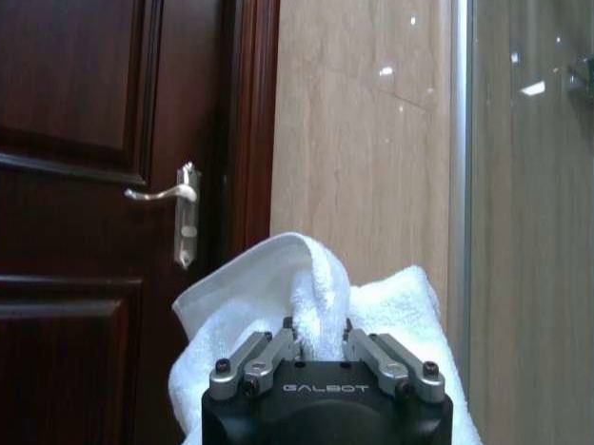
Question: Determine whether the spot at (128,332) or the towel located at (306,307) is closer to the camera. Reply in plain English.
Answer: The towel located at (306,307) is nearer the lens.

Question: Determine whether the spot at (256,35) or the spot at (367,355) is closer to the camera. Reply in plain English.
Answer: The spot at (367,355) is nearer the lens.

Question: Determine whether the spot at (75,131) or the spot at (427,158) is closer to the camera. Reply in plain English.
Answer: The spot at (75,131) is nearer the lens.

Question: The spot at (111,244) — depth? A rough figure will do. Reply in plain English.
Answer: I'd estimate 53 cm.

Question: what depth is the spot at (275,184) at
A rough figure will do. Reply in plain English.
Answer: About 56 cm.

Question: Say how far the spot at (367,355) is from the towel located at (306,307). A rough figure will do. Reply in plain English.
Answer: That's roughly 6 cm.

